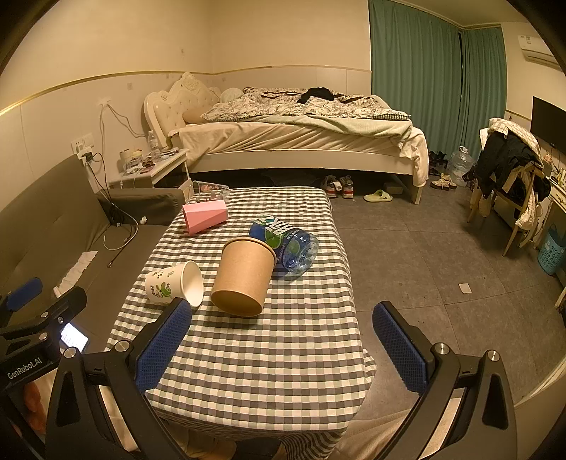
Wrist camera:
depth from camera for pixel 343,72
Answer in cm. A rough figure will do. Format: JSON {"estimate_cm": 214}
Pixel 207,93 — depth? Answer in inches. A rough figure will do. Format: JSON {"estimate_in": 78}
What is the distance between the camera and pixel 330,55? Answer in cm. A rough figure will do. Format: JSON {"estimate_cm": 200}
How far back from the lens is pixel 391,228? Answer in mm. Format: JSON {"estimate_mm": 1304}
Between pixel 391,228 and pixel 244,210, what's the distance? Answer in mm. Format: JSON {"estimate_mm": 1116}
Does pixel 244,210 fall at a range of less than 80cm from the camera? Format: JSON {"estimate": true}
